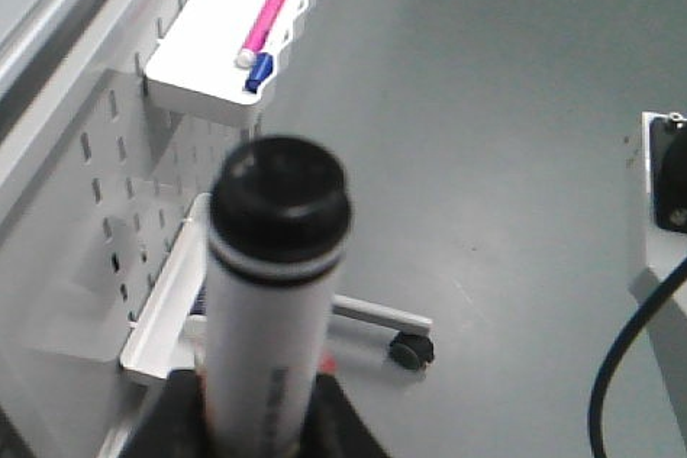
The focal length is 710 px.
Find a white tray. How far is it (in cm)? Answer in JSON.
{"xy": [232, 25], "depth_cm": 56.3}
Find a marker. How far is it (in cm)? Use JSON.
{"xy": [268, 310], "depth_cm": 7.5}
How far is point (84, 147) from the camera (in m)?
0.444
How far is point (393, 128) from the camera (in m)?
1.434
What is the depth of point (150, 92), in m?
0.517
